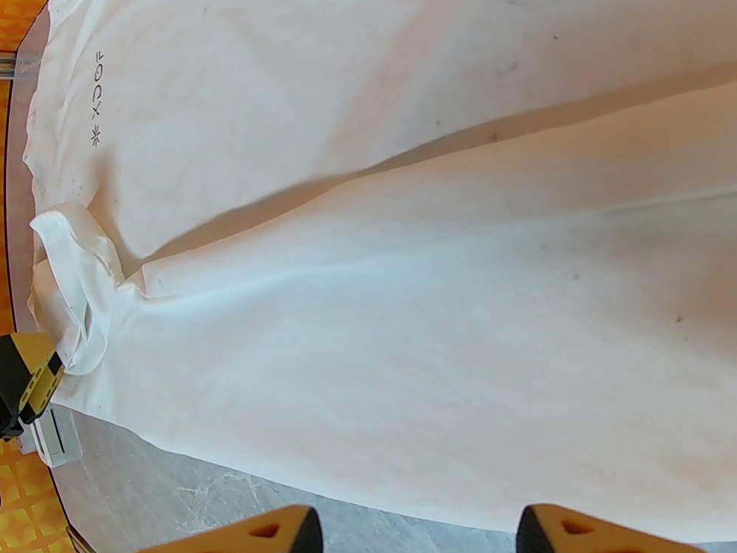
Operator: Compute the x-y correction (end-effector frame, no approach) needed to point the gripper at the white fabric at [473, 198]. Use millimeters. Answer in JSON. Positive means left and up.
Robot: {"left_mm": -18, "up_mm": 33}
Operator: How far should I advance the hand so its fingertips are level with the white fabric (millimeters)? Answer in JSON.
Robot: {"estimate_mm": 85}
